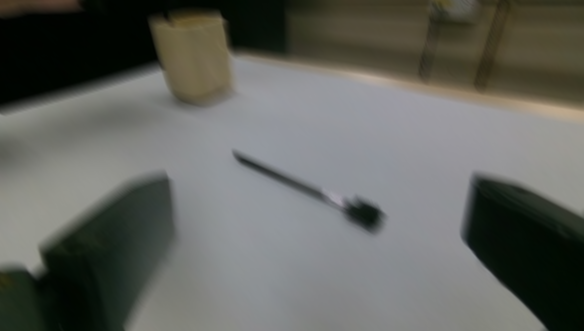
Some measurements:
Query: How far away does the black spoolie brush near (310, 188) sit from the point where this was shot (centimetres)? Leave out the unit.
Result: 26.5
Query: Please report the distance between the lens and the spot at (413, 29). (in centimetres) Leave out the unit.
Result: 136.3
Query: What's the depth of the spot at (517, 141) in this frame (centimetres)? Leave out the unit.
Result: 30.9
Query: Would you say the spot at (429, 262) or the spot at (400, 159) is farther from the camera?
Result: spot at (400, 159)
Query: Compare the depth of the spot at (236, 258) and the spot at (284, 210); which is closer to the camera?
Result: spot at (236, 258)
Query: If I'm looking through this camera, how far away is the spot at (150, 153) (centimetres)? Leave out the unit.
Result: 33.6
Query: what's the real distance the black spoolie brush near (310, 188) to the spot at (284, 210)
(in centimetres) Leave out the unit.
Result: 3.3
